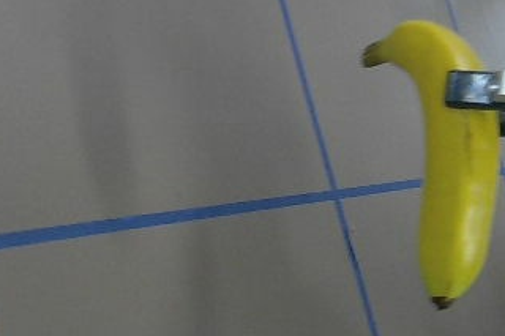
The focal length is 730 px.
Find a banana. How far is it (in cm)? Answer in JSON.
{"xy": [461, 136], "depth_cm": 50.2}
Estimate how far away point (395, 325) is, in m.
0.692
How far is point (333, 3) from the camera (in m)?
0.803
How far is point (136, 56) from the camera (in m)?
0.589
